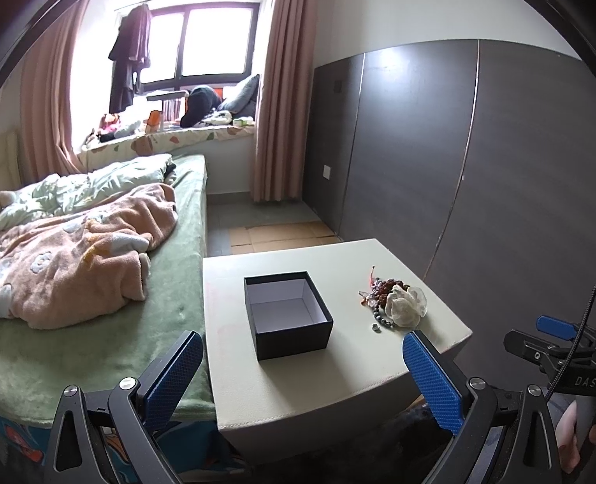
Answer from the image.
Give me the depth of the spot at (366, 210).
I'd estimate 122 centimetres.
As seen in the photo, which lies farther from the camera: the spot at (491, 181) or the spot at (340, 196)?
The spot at (340, 196) is the more distant one.
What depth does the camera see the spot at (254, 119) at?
Somewhere near 172 centimetres.
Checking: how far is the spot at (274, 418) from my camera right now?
22 centimetres.
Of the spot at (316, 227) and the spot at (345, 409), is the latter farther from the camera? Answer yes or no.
No
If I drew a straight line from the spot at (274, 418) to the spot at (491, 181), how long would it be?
Roughly 80 centimetres.
